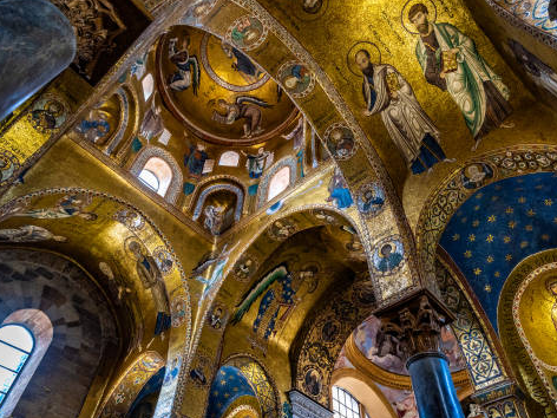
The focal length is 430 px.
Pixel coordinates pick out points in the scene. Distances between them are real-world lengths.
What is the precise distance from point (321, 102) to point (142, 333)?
22.2 feet

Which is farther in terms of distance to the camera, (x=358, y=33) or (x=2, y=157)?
(x=358, y=33)

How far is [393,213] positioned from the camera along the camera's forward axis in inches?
260

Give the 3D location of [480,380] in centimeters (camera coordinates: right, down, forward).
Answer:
(347, 294, 717)

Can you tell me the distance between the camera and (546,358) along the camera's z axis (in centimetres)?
733

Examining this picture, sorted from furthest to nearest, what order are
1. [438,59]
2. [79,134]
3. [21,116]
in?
[79,134]
[438,59]
[21,116]

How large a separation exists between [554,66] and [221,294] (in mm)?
6768

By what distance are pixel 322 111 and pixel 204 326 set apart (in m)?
4.72

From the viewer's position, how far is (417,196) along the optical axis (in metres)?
6.88

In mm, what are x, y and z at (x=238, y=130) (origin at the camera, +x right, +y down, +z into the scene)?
(-1066, -2140, 11758)

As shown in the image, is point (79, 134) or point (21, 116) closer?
point (21, 116)

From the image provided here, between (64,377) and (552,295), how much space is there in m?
10.1

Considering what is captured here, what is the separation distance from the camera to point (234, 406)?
383 inches

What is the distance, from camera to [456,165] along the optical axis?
684 cm

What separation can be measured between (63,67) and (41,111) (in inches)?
100

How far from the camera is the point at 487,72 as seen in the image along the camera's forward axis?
20.3 ft

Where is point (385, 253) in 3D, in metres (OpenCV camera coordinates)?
(1.58, 0.65, 6.27)

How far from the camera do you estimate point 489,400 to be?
683cm

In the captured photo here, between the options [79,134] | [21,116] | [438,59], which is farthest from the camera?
[79,134]

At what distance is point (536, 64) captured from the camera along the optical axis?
524cm

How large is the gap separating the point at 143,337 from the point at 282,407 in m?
3.63

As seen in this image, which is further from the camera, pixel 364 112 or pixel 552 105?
pixel 364 112

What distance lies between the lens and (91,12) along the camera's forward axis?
15.6 feet
